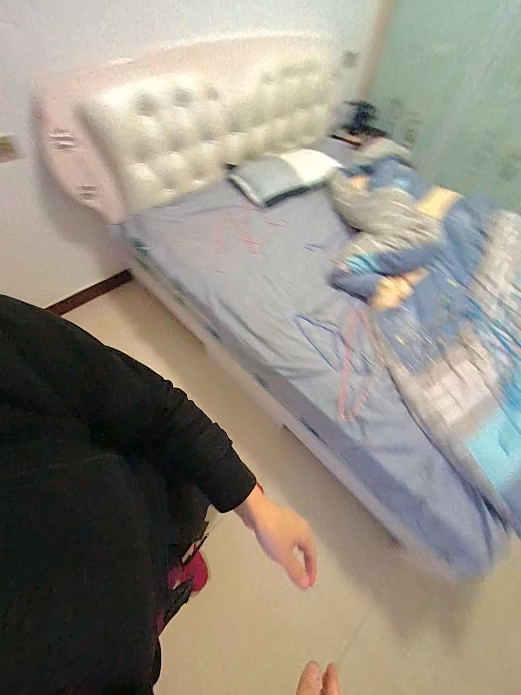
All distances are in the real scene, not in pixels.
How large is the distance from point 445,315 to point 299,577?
103.0 centimetres

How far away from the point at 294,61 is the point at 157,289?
57.43 inches

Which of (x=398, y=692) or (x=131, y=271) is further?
(x=131, y=271)

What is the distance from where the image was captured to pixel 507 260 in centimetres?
122.2

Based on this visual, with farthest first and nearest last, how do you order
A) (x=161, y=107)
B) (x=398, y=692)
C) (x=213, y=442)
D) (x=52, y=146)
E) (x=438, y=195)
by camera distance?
(x=438, y=195) → (x=161, y=107) → (x=52, y=146) → (x=398, y=692) → (x=213, y=442)

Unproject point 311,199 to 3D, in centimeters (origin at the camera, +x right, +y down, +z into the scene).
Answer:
(29.2, -84.9, 151.1)

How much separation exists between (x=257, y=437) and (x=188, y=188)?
142.6cm

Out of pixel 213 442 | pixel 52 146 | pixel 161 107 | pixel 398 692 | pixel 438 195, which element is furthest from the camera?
pixel 438 195

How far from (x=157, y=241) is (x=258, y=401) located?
94.7cm

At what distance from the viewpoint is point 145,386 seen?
30.9 centimetres

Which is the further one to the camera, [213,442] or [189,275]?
[189,275]

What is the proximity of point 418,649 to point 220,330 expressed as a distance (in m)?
1.344

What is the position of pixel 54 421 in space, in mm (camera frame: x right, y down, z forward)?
(-203, 73, 259)

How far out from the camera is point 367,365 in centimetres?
94.8

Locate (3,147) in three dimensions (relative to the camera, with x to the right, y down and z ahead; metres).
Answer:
(-0.997, -0.772, 1.015)

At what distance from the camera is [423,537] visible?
0.831 metres

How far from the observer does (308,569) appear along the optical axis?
339mm

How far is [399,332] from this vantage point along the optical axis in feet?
3.237

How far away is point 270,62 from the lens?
135.0cm

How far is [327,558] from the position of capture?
40.40 inches

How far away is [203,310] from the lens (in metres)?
1.235

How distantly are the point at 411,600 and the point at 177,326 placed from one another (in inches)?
60.81
